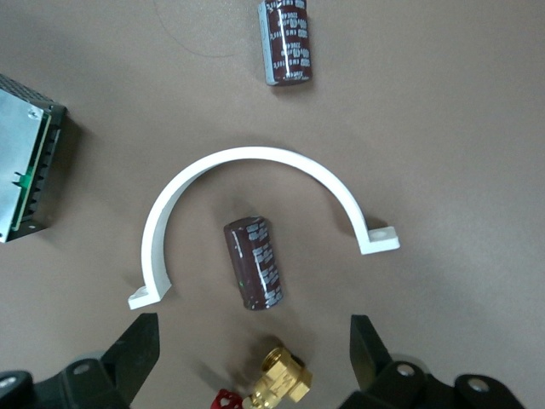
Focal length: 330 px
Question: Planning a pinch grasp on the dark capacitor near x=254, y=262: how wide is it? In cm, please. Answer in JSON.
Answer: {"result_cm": 2.9}

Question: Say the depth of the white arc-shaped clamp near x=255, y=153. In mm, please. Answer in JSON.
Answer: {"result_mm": 213}

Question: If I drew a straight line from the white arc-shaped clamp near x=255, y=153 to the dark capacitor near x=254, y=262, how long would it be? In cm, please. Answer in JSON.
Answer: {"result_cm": 7.3}

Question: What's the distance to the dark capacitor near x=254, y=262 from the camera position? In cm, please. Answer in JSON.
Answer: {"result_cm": 22.3}

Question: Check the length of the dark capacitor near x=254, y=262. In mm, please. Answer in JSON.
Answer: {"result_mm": 64}

